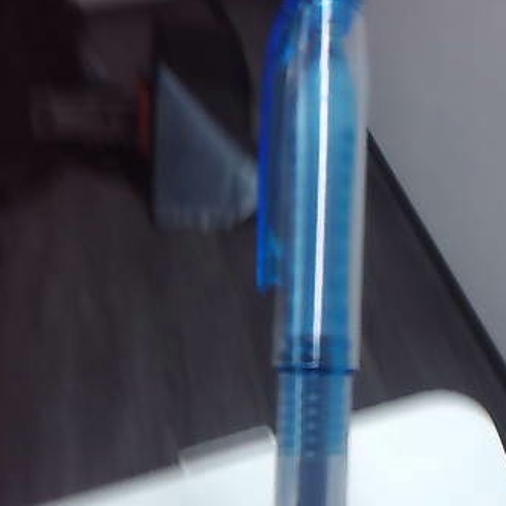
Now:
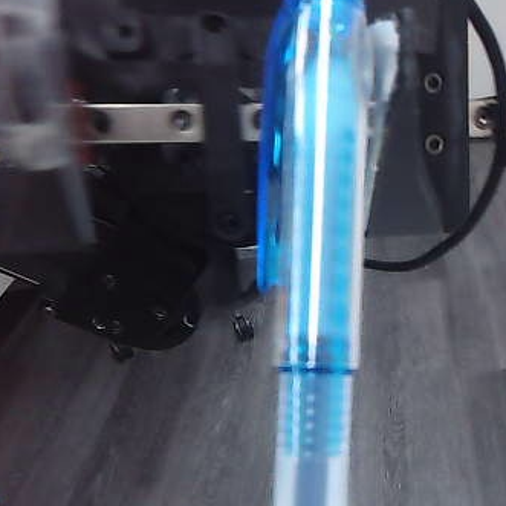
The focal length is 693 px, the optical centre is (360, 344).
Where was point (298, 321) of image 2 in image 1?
moved
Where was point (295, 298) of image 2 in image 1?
moved
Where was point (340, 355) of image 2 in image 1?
moved
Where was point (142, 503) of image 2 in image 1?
out of view
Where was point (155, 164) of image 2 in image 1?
moved
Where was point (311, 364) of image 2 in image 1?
moved
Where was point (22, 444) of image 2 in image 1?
out of view
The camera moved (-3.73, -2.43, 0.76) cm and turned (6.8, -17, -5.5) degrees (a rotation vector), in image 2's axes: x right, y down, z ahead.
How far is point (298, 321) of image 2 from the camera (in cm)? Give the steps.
In image 1: it moved, so can't triangulate
Depth ≈ 9.8 cm
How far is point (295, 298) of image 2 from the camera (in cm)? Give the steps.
In image 1: it moved, so can't triangulate
Depth ≈ 9.8 cm
